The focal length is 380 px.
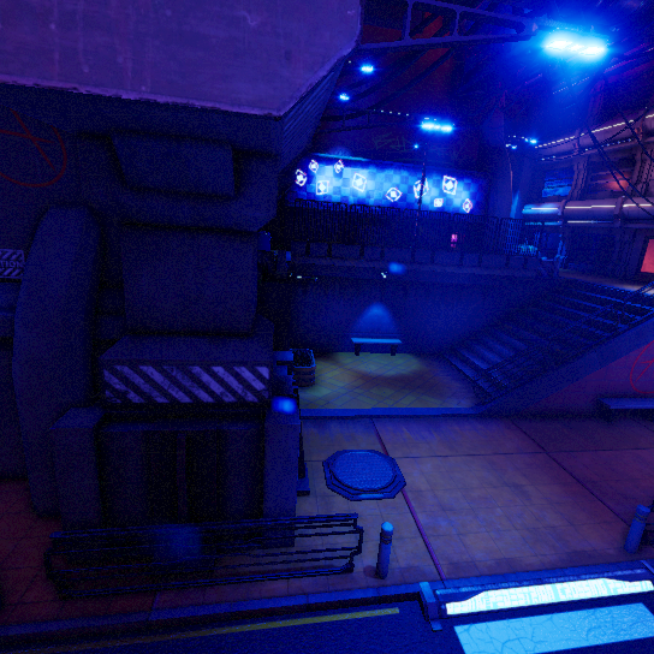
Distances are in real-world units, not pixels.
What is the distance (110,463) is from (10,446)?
13.1 feet

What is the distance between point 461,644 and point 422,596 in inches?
33.5

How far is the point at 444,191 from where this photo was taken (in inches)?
936

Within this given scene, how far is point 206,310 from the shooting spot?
7.09 metres

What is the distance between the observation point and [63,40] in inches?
134

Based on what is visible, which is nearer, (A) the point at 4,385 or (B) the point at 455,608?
(B) the point at 455,608

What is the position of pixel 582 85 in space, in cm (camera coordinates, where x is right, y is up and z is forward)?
(1776, 1670, 2565)

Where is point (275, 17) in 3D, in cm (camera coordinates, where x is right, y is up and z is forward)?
(-45, 280, 352)

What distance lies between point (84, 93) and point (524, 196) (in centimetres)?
3386

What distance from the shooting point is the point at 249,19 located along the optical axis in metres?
3.50

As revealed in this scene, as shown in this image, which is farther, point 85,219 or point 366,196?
point 366,196

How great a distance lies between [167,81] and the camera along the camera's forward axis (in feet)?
11.7

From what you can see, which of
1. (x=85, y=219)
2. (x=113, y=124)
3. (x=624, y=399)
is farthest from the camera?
(x=624, y=399)

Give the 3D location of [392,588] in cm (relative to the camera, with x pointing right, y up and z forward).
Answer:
(119, -468, 683)

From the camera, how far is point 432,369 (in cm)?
1738

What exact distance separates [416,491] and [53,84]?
9693 mm

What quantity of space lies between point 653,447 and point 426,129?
20.3m

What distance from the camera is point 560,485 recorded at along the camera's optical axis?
9844 millimetres

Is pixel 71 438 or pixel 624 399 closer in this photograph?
pixel 71 438

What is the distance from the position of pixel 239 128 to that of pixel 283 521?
602cm

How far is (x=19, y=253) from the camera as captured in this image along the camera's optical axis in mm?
8416

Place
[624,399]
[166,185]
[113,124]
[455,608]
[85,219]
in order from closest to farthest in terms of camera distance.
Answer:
[113,124]
[166,185]
[455,608]
[85,219]
[624,399]

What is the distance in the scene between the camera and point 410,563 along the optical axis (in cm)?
736
